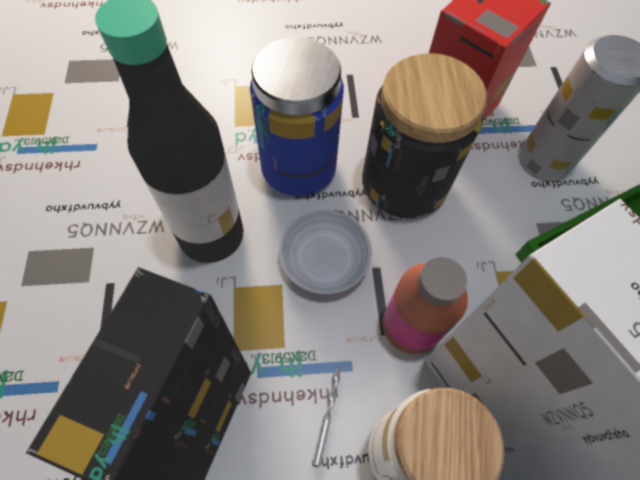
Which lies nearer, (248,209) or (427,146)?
(427,146)

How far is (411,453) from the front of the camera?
25.2cm

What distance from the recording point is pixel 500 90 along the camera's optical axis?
474mm

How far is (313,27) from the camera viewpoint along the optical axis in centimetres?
56.3

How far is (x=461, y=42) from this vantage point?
1.335 feet

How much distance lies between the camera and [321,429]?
14.29 inches

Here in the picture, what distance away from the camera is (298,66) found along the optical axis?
360mm

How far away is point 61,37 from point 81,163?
182 mm

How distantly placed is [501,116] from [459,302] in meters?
0.272

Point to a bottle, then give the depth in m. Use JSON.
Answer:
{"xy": [426, 305], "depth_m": 0.322}

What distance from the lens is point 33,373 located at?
1.250 feet

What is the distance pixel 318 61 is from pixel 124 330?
0.808ft

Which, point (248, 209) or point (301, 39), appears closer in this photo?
point (301, 39)

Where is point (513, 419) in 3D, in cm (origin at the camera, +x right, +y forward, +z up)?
(12.0, 29.9, -11.2)

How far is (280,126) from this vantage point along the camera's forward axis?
36.7 cm

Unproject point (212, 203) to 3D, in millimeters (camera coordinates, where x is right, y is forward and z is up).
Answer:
(-78, 349, 26)

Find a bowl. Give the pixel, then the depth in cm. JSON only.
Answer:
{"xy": [325, 252], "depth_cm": 43.0}

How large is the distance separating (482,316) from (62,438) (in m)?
0.213

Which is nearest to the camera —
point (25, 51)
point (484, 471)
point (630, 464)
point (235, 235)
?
point (630, 464)
